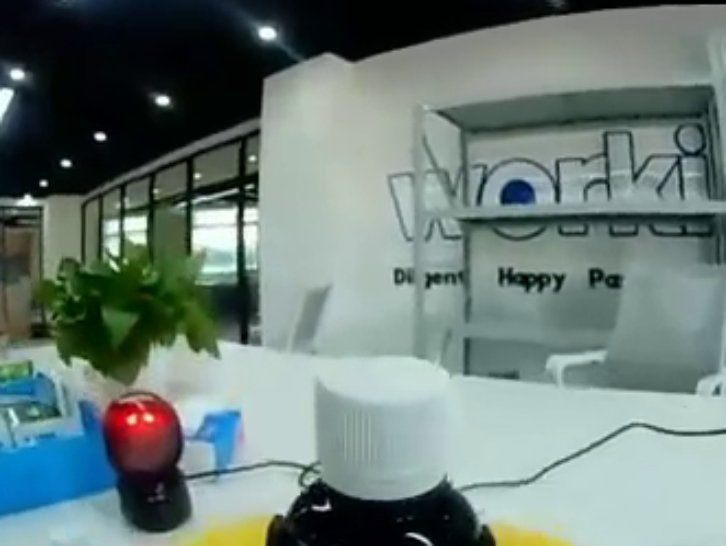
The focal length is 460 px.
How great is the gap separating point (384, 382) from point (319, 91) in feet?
11.245

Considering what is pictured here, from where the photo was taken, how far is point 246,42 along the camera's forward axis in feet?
10.610

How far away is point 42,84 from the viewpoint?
325.6 centimetres

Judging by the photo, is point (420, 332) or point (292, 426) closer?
point (292, 426)

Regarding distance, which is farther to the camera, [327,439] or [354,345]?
[354,345]

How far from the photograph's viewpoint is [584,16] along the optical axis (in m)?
2.158

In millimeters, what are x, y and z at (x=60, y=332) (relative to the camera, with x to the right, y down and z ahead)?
(-532, 94, 686)

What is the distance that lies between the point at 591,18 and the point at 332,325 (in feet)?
8.522

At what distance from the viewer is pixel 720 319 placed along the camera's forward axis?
1.237 meters

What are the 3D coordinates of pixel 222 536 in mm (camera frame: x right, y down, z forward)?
(-31, 56, 85)

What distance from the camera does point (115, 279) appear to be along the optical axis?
0.742m

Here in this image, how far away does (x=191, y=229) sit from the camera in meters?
4.997

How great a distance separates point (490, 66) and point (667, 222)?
1.363 m

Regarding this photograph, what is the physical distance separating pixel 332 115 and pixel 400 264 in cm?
117.0

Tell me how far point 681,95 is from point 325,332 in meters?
2.637

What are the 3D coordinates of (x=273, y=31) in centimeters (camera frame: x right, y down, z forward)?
(-66.6, -173.2, 298.1)

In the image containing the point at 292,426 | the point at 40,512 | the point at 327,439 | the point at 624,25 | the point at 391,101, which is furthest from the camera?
the point at 391,101

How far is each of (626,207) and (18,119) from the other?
5.425 m

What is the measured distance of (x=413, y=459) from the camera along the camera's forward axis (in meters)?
0.080

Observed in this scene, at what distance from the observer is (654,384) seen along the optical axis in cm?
136.7

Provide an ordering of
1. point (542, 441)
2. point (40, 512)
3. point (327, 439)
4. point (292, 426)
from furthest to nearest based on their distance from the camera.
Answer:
point (292, 426) → point (542, 441) → point (40, 512) → point (327, 439)

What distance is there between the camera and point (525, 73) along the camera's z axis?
7.854ft
